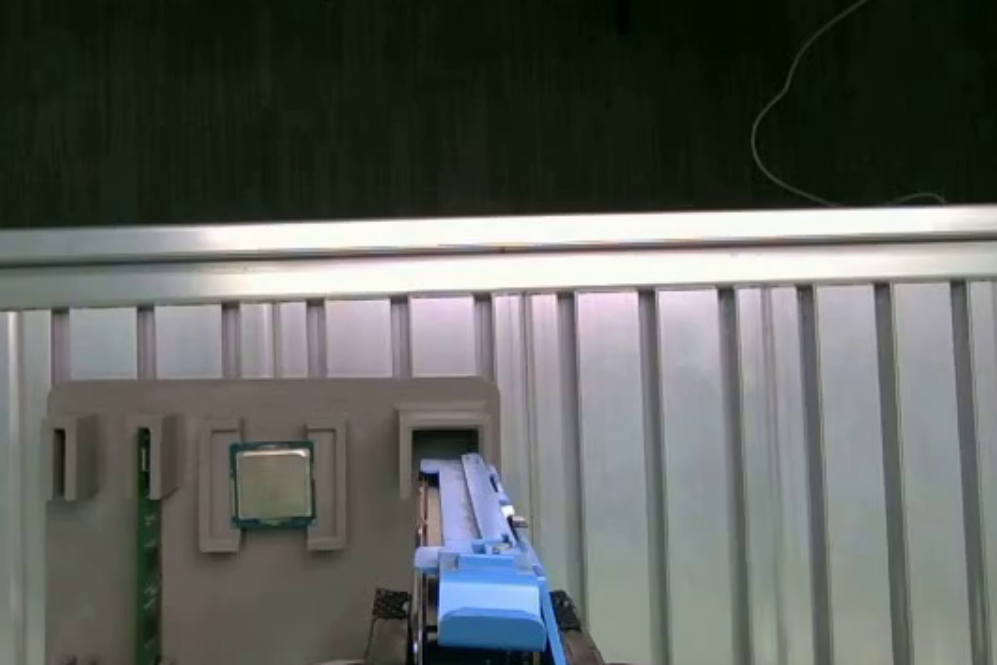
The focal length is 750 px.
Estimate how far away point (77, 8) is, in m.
1.159
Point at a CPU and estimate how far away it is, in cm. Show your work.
Location: (271, 485)
Endpoints: (271, 443), (274, 527)
Apparent size = sqrt((274 - 271)^2 + (527 - 443)^2) = 84 px
Physical size: about 3.7 cm
Depth = focal length * physical size / apparent size = 750 * 3.7 / 84 = 33.0 cm
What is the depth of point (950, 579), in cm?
35.8
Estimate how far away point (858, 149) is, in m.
1.219
